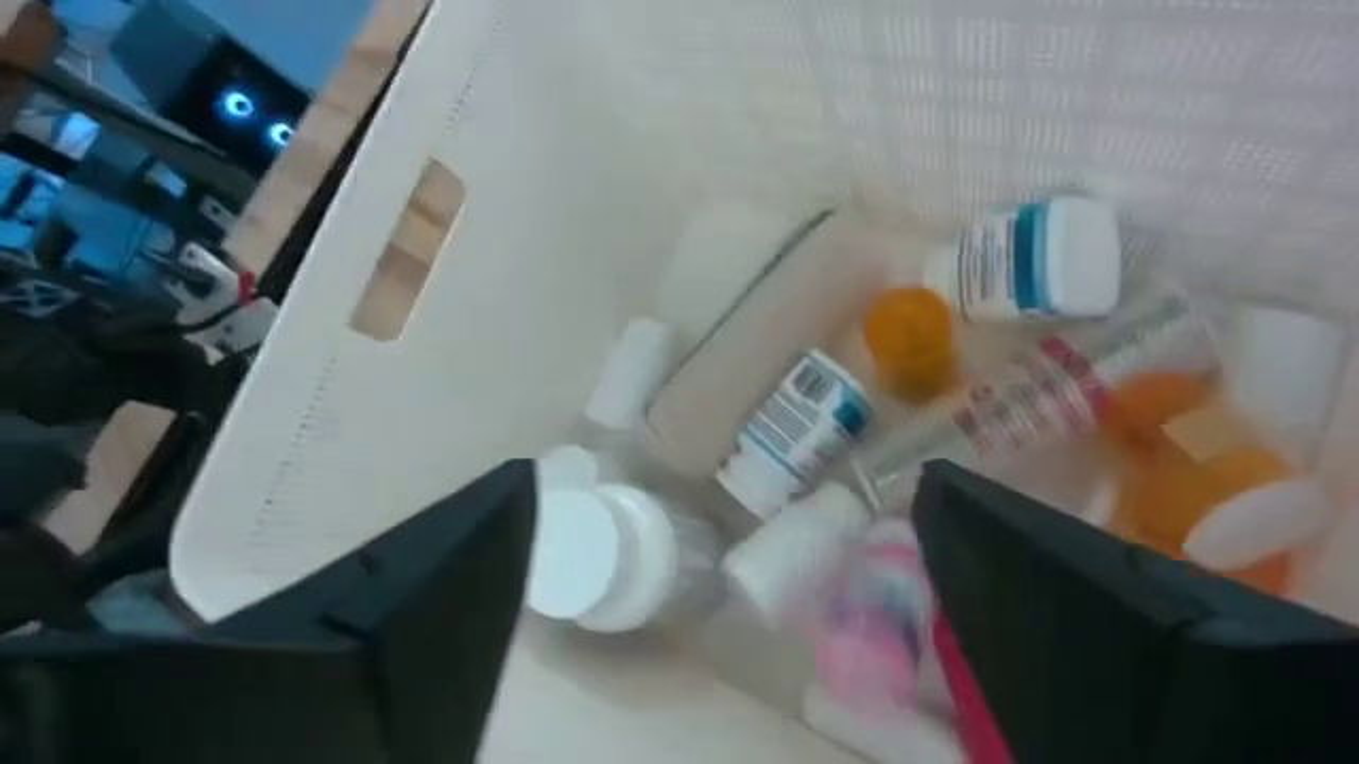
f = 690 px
Width-wise, the orange container comes in at 4 cm.
The blue-labelled white bottle is approximately 4 cm in width.
The straight-line distance between the blue-labelled white bottle at (797,425) and the orange container at (909,338) is 7 cm.
Judging from the image, the blue-labelled white bottle is about 8 cm long.
Tip to tip, the orange container measures about 6 cm.
The z-distance from the camera to the orange container is 33 cm.
